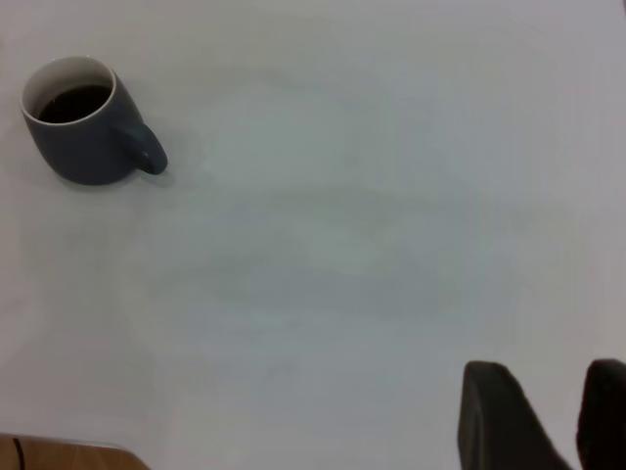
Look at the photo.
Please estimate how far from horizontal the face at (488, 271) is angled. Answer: ~0°
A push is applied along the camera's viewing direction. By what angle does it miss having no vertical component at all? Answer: ~61°
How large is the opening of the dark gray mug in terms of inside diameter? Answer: ~2.8 inches
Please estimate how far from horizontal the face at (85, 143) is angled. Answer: ~87°
